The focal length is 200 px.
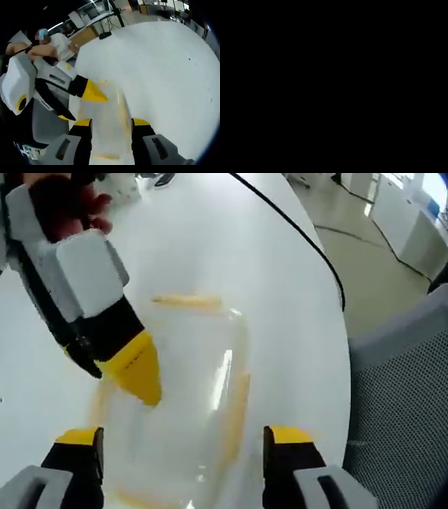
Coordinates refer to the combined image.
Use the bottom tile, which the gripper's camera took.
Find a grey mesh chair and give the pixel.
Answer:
[417,401]

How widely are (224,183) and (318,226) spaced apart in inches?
63.73

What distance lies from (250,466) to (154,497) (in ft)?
0.373

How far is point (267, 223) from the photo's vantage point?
0.325 metres

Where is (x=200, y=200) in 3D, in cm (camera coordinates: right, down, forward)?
(-4.2, -33.5, 37.6)

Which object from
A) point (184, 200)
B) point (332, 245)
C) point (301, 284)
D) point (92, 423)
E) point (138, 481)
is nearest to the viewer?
point (138, 481)

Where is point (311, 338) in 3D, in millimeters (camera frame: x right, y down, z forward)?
(112, -3, 229)

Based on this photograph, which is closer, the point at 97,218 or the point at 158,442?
the point at 97,218

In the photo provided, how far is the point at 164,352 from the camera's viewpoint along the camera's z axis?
0.748 feet

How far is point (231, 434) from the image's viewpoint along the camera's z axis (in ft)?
0.618

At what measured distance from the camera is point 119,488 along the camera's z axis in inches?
6.21

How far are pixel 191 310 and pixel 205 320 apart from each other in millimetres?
26

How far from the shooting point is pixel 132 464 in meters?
0.173

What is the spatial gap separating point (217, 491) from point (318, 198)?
2.852 m

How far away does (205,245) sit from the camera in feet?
0.987

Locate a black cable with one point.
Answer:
(271, 204)

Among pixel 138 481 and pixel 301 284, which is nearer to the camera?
pixel 138 481

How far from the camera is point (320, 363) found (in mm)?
216

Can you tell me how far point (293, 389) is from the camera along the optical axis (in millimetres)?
205
